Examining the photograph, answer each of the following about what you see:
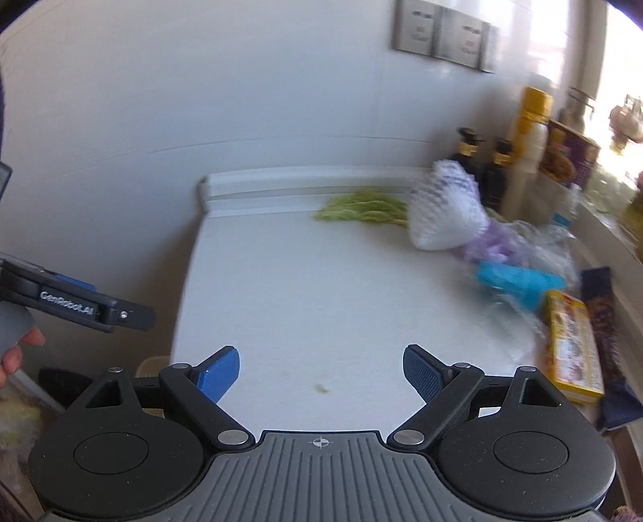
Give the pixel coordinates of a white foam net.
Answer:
[446,213]

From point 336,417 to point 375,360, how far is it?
0.206 feet

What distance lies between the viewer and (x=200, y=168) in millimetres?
373

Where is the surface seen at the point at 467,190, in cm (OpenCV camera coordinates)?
(17.4, -10.9, 32.4)

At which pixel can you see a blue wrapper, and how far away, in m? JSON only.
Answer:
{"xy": [519, 281], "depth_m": 0.264}

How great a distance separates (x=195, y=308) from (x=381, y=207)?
28.0cm

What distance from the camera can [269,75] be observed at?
0.988ft

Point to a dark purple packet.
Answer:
[603,313]

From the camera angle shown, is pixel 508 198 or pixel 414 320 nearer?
pixel 414 320

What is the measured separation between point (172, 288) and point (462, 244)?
495 mm

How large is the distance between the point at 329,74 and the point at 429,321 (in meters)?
0.317

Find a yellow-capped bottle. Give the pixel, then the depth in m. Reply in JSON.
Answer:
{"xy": [531, 133], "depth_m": 0.317}

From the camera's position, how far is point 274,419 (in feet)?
0.661

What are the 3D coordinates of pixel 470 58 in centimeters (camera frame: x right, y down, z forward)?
(20.6, -31.4, 29.6)

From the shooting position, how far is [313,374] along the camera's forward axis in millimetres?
233

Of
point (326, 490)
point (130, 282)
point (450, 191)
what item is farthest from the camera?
point (130, 282)

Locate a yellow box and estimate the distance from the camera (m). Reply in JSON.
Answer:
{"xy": [571, 345], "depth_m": 0.231}

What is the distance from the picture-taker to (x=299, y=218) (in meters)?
0.395

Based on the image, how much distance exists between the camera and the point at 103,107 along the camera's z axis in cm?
27.0

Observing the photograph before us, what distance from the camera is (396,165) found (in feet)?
1.381

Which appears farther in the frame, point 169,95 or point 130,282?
point 130,282

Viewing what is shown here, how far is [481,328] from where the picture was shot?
0.900 feet

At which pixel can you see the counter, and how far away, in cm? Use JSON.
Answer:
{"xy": [302, 301], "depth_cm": 29.0}
